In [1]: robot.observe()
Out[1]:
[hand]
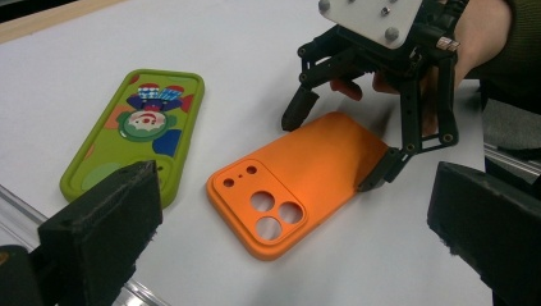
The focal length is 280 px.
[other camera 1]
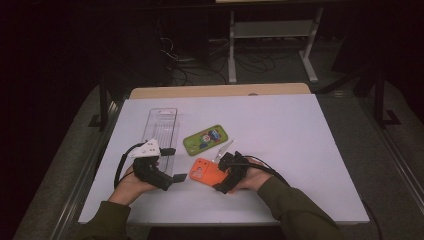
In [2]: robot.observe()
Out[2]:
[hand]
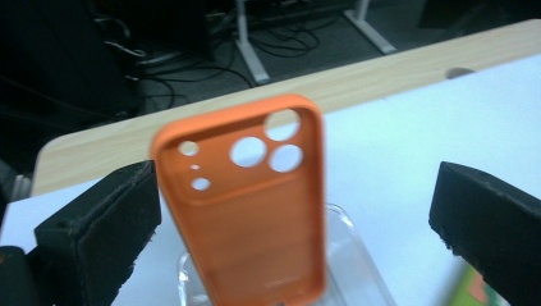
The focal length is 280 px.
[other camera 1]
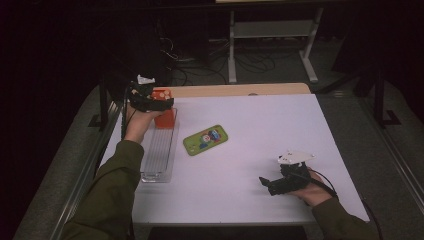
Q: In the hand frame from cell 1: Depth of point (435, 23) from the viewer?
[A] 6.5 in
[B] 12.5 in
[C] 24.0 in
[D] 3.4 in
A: [A]
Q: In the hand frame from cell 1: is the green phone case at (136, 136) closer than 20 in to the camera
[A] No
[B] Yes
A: [B]
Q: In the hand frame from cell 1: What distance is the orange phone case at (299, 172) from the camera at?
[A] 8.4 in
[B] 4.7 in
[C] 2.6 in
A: [A]
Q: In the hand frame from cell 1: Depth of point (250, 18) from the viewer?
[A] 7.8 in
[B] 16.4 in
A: [B]
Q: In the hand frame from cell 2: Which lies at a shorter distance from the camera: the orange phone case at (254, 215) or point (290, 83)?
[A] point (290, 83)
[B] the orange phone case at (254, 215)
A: [B]
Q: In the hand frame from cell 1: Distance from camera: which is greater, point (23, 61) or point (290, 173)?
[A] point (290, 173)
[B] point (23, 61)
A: [B]
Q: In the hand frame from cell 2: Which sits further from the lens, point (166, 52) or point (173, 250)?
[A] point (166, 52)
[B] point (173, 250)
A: [A]
